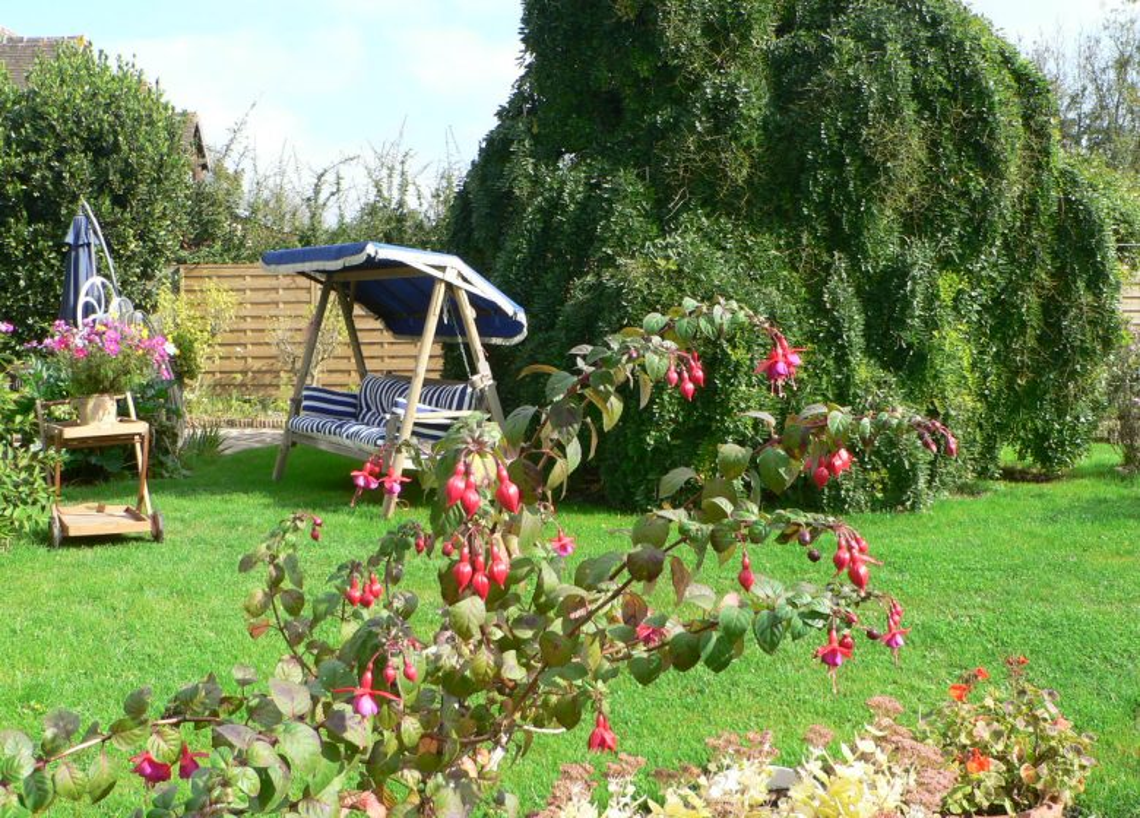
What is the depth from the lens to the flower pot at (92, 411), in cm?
714.5
